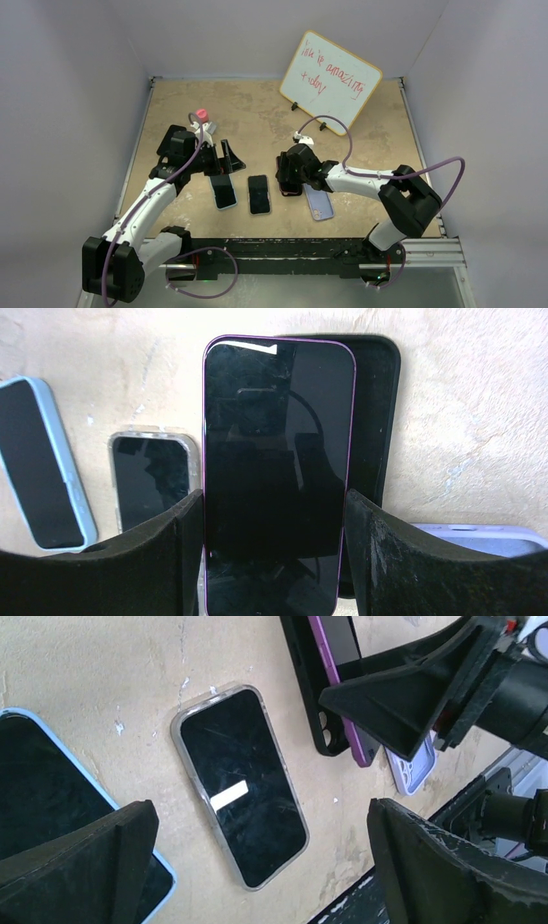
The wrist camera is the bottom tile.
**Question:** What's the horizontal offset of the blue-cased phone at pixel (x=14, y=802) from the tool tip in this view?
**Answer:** 130 millimetres to the left

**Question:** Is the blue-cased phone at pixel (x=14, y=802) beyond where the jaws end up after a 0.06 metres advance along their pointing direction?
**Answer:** No

